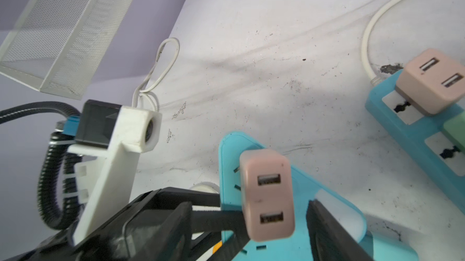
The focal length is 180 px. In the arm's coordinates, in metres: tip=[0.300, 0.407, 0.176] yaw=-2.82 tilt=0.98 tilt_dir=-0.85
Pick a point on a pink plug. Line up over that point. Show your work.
Pink plug: at (267, 194)
Spot straight below the gripper: (245, 210)
Offset right in the image ≈ 0.012 m
Offset up in the image ≈ 0.008 m
Image right, in the arm's axes = (cos(yaw), sin(yaw)) = (cos(-2.82), sin(-2.82)) = (-0.949, -0.316)
Image up, in the arm's axes = (-sin(yaw), cos(yaw)) = (0.316, -0.949)
Move = offset right × image right + offset up × image up = 0.012 × (-0.949, -0.316) + 0.008 × (0.316, -0.949) = (-0.009, -0.011) m
Target = tip + move = (0.300, 0.407) + (-0.009, -0.011) = (0.291, 0.396) m
Length of the move = √((-0.009)² + (-0.011)²) = 0.014 m
Already lined up (within 0.02 m)? 0.014 < 0.02, so yes
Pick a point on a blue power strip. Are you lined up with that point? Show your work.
Blue power strip: at (423, 132)
Spot straight below the gripper: (245, 210)
Offset right in the image ≈ 0.118 m
Offset up in the image ≈ 0.054 m
Image right, in the arm's axes = (cos(yaw), sin(yaw)) = (cos(-2.82), sin(-2.82)) = (-0.949, -0.316)
Image up, in the arm's axes = (-sin(yaw), cos(yaw)) = (0.316, -0.949)
Move = offset right × image right + offset up × image up = 0.118 × (-0.949, -0.316) + 0.054 × (0.316, -0.949) = (-0.095, -0.089) m
Target = tip + move = (0.300, 0.407) + (-0.095, -0.089) = (0.205, 0.318) m
Length of the move = √((-0.095)² + (-0.089)²) = 0.130 m
Lined up (within 0.02 m)? 0.130 ≥ 0.02, so no
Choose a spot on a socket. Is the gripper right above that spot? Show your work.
Socket: at (299, 191)
Spot straight below the gripper: (245, 210)
Offset right in the image ≈ 0.015 m
Offset up in the image ≈ 0.009 m
Image right, in the arm's axes = (cos(yaw), sin(yaw)) = (cos(-2.82), sin(-2.82)) = (-0.949, -0.316)
Image up, in the arm's axes = (-sin(yaw), cos(yaw)) = (0.316, -0.949)
Move = offset right × image right + offset up × image up = 0.015 × (-0.949, -0.316) + 0.009 × (0.316, -0.949) = (-0.011, -0.013) m
Target = tip + move = (0.300, 0.407) + (-0.011, -0.013) = (0.289, 0.394) m
Length of the move = √((-0.011)² + (-0.013)²) = 0.017 m
Lined up (within 0.02 m)? 0.017 < 0.02, so yes
